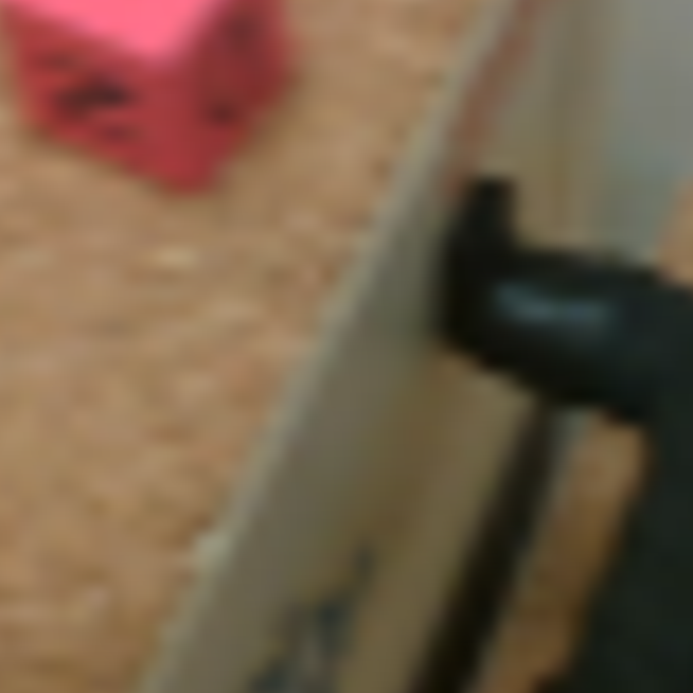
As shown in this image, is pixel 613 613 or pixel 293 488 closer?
pixel 293 488

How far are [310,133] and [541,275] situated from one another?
76 mm

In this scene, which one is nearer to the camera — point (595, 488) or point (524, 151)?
point (524, 151)

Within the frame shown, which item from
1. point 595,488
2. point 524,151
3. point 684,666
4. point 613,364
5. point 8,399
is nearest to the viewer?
point 8,399

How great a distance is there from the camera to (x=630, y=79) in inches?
22.68

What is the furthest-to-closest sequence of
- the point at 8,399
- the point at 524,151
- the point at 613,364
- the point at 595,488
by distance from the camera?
1. the point at 595,488
2. the point at 524,151
3. the point at 613,364
4. the point at 8,399

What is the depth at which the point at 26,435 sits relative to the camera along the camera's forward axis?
0.971 ft

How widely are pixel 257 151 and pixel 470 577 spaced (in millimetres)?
243

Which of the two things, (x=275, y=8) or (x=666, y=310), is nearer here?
(x=275, y=8)

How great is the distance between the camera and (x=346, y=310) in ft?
1.023

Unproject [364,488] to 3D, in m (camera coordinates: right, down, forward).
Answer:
(0.004, 0.029, 0.374)

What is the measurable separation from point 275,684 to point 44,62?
12.5cm

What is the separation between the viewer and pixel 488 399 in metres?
0.482

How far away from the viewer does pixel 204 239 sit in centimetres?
31.6

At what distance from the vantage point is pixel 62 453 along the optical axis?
0.294 meters

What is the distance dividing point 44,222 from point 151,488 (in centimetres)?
5.7

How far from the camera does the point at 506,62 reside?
36.8 cm

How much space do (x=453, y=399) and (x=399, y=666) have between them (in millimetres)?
84

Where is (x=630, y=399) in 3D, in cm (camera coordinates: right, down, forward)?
(5.8, 1.1, 37.9)

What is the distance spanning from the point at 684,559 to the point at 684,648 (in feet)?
0.057

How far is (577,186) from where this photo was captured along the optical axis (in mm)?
507

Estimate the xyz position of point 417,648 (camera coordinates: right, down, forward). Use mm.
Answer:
(19, 80, 495)

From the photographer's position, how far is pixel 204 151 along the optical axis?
315 mm
